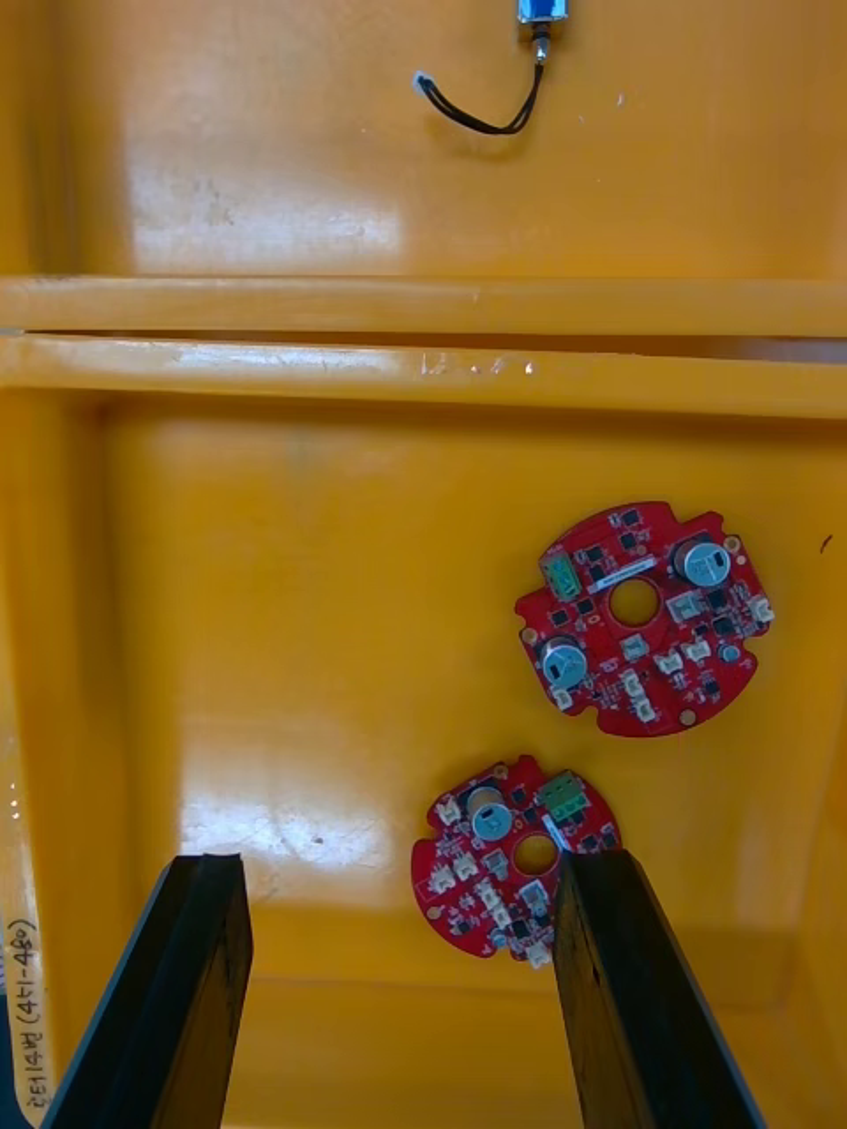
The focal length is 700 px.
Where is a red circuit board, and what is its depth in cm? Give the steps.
Location: (696, 653)
Endpoints: (535, 669), (754, 571)
Apparent size = √((754 - 535)² + (669 - 571)²) = 240 px
Physical size ≈ 9.0 cm
Distance = focal length · physical size / apparent size = 700 · 9.0 / 240 = 26.2 cm
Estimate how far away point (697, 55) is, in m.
0.231
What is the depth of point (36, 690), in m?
0.241
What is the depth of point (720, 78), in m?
0.232
